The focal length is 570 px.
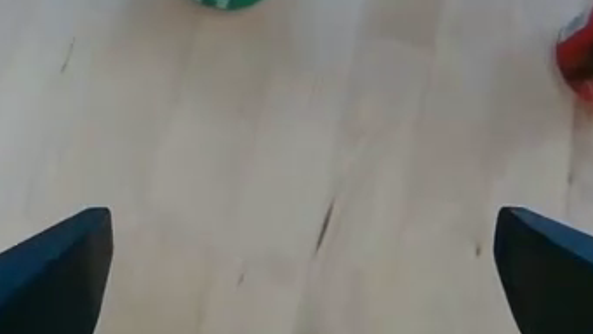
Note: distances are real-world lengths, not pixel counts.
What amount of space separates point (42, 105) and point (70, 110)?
15 millimetres

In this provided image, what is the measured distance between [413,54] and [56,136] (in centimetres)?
21.4

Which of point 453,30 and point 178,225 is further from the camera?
point 453,30

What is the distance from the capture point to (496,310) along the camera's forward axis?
1.061 ft

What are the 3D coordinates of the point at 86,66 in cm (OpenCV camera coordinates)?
(-11.9, -5.6, 30.5)

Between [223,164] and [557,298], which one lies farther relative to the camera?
[223,164]

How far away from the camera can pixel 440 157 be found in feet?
1.10

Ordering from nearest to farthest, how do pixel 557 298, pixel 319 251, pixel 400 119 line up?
pixel 557 298 → pixel 319 251 → pixel 400 119

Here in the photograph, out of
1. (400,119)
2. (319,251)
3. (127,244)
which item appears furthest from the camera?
(400,119)

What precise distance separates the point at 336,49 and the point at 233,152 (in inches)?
3.54

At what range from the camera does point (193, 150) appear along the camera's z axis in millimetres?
307

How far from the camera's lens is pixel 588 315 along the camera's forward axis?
85 mm

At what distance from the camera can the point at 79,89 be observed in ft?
0.99

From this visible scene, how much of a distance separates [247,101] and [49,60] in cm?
11.4

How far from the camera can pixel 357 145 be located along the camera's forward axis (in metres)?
0.33

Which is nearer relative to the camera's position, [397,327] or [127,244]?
[127,244]

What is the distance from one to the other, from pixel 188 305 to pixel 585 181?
0.24 meters

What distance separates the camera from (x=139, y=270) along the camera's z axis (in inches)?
11.32

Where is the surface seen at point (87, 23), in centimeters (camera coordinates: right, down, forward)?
(-12.1, -8.3, 31.1)

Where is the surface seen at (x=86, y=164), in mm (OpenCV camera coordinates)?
(-113, -1, 293)

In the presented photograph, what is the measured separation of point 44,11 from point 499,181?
28.2cm

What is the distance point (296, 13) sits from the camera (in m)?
0.34

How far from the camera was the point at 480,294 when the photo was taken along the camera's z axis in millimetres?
323
